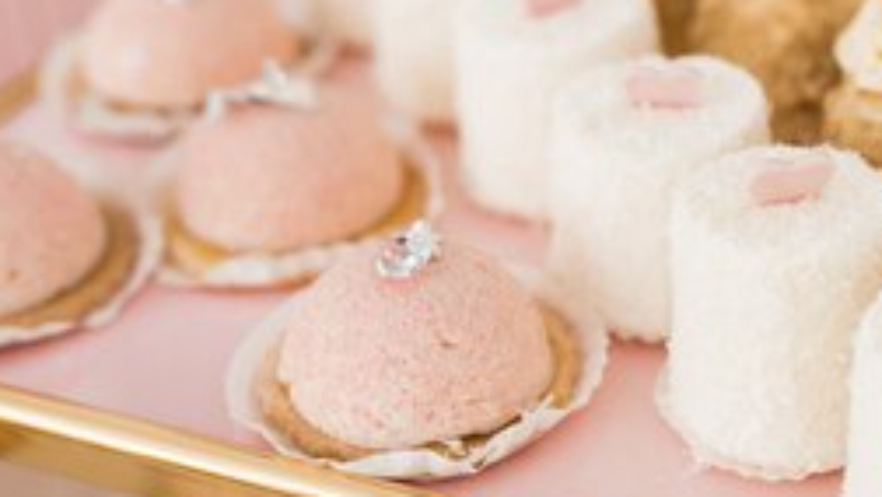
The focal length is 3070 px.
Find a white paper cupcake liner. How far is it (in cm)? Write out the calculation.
Location: (421, 456)
Endpoints: (225, 407), (603, 379)
Size in pixels = √((603 - 225)² + (407 - 379)²) = 379 px
True size ≈ 7.8 cm
Depth = focal length · true size / size in pixels = 3070 · 7.8 / 379 = 63.2 cm
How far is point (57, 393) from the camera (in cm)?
63.6
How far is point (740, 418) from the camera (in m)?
0.602
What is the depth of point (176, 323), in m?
0.657
